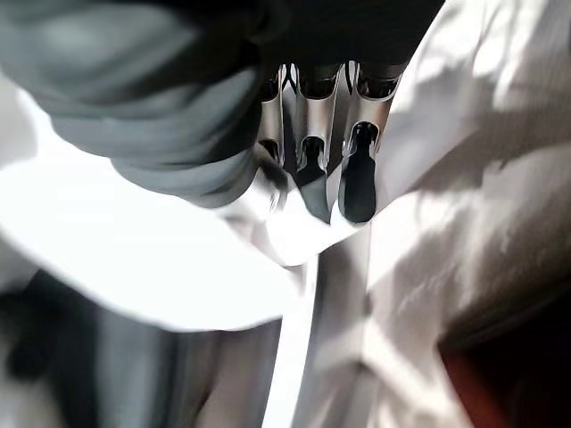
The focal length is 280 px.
<question>What's the straight distance from the surface at (355,45) over to the surface at (559,146) in millimeters? A rough figure will do.</question>
<answer>Around 372 millimeters, point to point.</answer>
<question>Depth estimate for the surface at (452,59), please. (Unit: millimeters) A rough figure will do.</question>
<answer>Estimated at 327 millimeters.</answer>
<question>Depth order question: does the surface at (387,106) come after the surface at (188,162) going away from the camera?</question>
<answer>Yes</answer>
